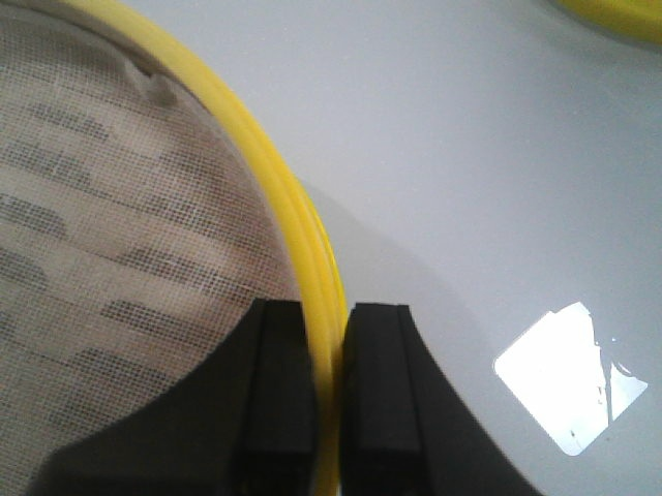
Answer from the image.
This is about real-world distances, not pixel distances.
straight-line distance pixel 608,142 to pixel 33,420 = 10 in
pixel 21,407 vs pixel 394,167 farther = pixel 394,167
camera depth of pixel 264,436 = 3 in
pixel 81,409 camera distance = 5 in
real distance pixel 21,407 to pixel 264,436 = 4 in
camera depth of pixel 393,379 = 3 in
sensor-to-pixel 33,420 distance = 6 in
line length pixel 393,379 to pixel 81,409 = 4 in
